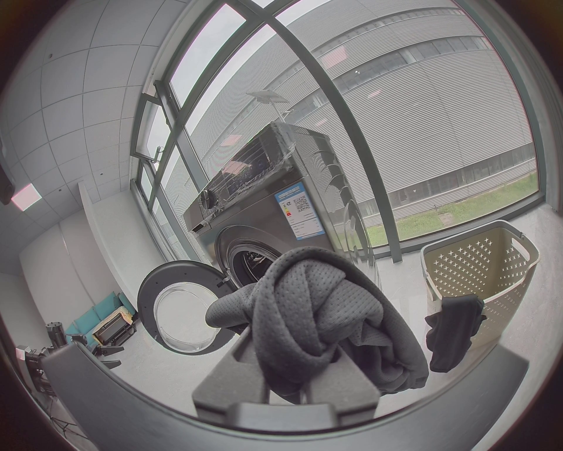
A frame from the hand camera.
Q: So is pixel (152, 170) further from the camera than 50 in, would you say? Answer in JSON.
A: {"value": true}
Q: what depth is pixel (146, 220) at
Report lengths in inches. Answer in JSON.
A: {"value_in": 114.4}
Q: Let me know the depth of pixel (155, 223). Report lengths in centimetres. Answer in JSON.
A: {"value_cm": 304.9}
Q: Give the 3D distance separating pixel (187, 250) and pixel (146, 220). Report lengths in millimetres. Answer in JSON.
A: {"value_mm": 1653}
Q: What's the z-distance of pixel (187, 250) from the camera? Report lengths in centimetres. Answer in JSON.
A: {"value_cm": 254.1}
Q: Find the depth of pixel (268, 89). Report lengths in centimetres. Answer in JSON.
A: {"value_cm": 84.7}
